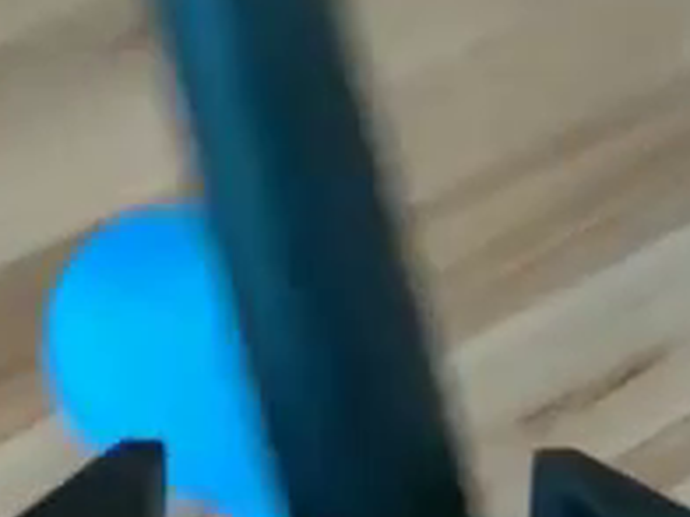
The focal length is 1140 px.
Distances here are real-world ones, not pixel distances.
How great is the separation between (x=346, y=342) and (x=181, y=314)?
0.480 ft

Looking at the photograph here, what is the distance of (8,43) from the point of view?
0.600ft

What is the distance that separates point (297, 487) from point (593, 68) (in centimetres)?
18.2

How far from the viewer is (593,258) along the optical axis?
0.29 m

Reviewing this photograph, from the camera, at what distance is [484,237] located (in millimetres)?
270

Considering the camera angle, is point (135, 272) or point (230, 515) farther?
point (230, 515)

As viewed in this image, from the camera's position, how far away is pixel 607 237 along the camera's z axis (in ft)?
0.96

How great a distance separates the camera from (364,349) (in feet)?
0.29

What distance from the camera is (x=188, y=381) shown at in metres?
0.24

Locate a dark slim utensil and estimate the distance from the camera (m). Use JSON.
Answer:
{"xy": [286, 269], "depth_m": 0.086}

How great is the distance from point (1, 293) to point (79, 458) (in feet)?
0.18

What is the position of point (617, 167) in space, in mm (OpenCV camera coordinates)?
(64, -21, 278)

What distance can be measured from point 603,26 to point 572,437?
14.4 centimetres

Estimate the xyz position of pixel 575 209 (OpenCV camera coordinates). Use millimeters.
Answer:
(54, -11, 280)

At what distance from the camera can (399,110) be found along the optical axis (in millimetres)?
233

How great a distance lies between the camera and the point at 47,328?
22.3cm
